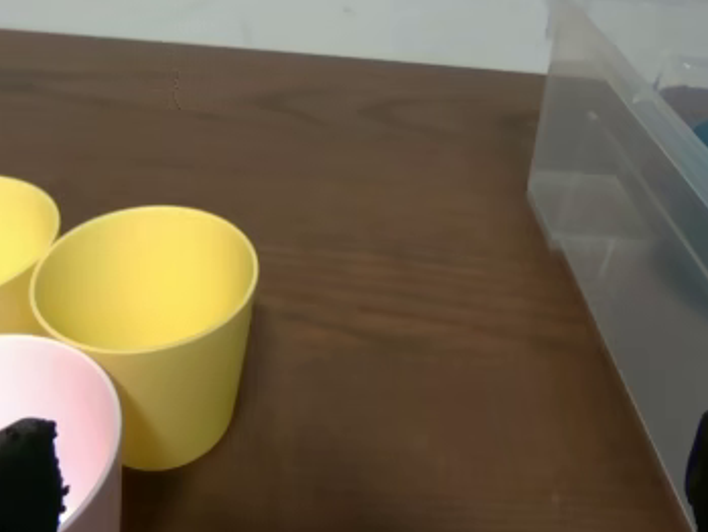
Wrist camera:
- Compute the distance along the gripper's forward axis from the finger tips to the yellow cup near (147, 277). No need to be exact.
- Approx. 164 millimetres.
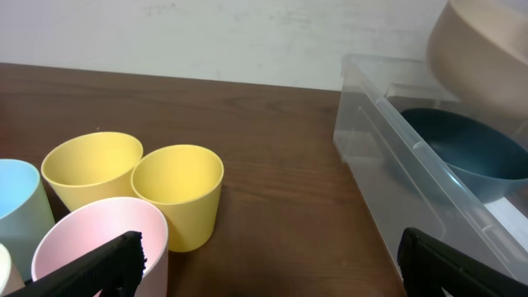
- Compute the distance along the gripper's forward axis from the finger tips to the yellow cup near (178, 173). No need to be exact.
- Approx. 164 millimetres.
